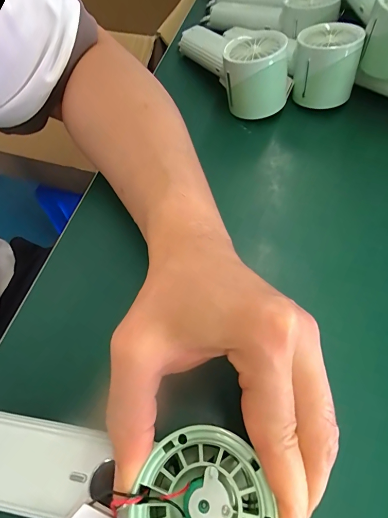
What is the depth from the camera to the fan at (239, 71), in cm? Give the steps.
Edges: (179, 50), (287, 50)
Physical size across the view ≈ 12.1 cm
Size in pixels = 287 - 179 = 108 px
Focal length ≈ 320 px
Depth = focal length * physical size / size in pixels = 320 * 12.1 / 108 = 35.9 cm
